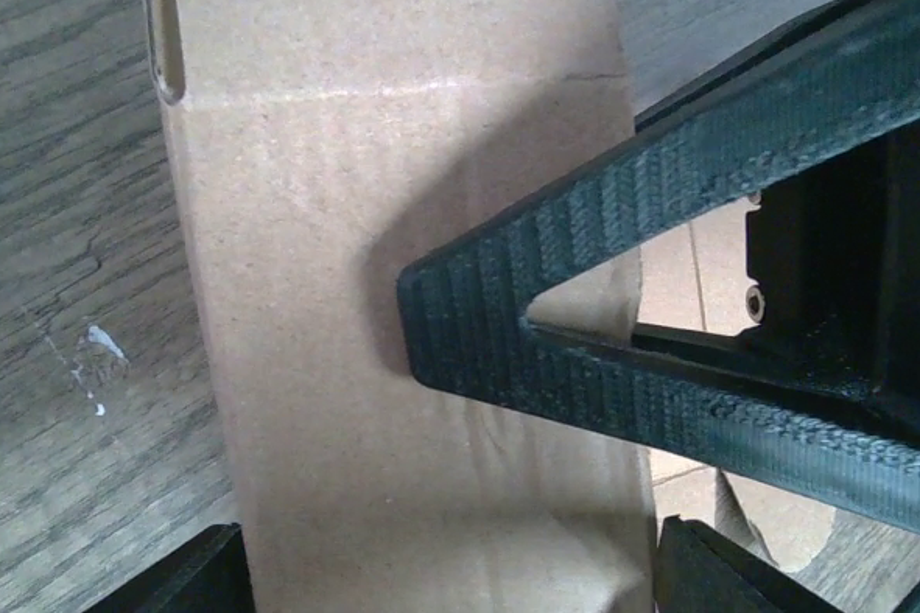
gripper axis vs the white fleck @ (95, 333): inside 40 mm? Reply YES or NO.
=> NO
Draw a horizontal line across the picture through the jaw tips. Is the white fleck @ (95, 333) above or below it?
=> In the picture, the white fleck @ (95, 333) is above the jaw tips.
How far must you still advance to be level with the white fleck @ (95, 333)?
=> About 7.1 cm along the axis.
